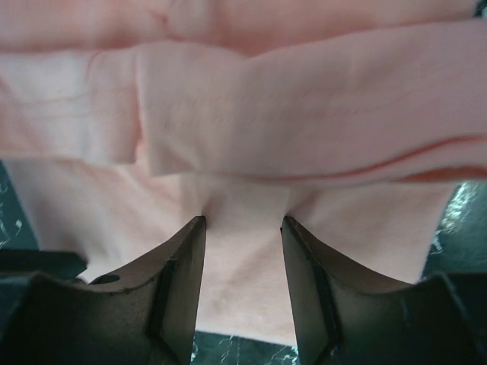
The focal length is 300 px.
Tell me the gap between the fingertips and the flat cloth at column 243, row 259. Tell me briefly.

Looks like 2.3 cm.

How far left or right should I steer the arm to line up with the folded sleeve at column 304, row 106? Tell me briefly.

Approximately 2.2 cm to the right.

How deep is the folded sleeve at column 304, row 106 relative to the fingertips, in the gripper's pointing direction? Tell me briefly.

0.8 cm or so.

